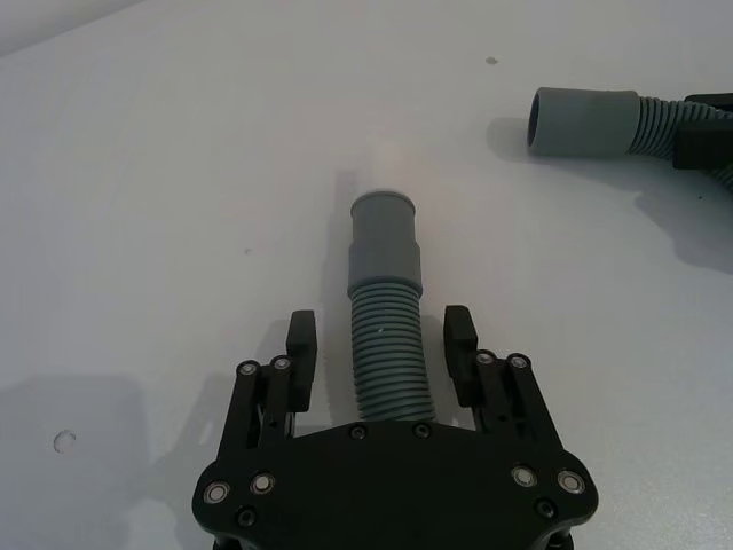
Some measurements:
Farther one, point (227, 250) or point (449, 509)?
Point (227, 250)
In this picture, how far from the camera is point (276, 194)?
~192 millimetres
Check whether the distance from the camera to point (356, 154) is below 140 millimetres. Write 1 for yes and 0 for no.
0
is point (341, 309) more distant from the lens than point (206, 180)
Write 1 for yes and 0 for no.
0
